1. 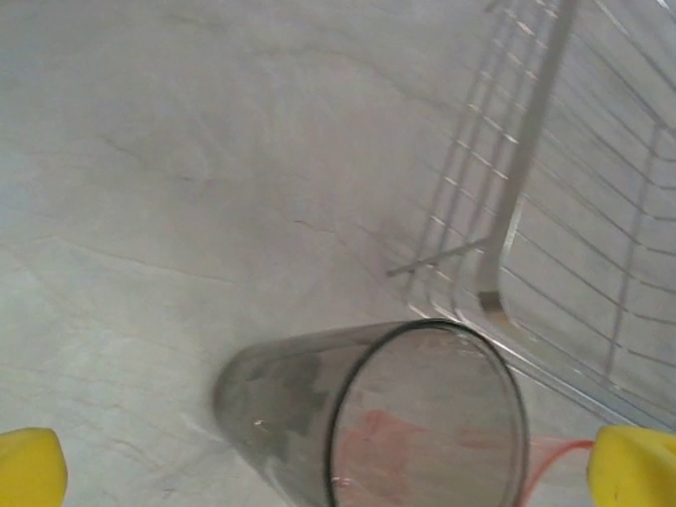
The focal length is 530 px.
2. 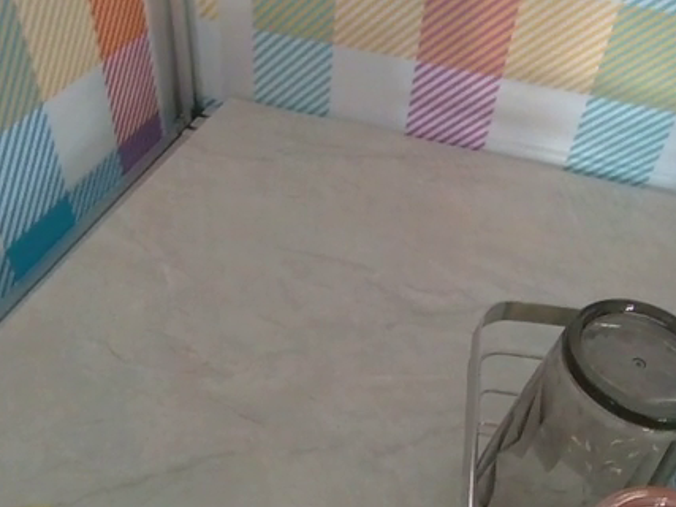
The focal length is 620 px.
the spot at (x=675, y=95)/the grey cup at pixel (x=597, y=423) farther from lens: the spot at (x=675, y=95)
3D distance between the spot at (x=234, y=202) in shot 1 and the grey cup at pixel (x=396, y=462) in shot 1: 15.7 cm
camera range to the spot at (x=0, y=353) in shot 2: 41.7 cm
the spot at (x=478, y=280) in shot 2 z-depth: 50.6 cm
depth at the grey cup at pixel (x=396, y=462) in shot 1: 24.0 cm
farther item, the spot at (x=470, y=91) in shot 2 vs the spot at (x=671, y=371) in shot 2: the spot at (x=470, y=91) in shot 2
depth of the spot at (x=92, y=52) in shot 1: 25.8 cm
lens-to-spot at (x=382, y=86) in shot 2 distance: 66.6 cm
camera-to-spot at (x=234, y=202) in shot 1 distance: 28.8 cm
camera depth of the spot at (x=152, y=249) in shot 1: 26.2 cm
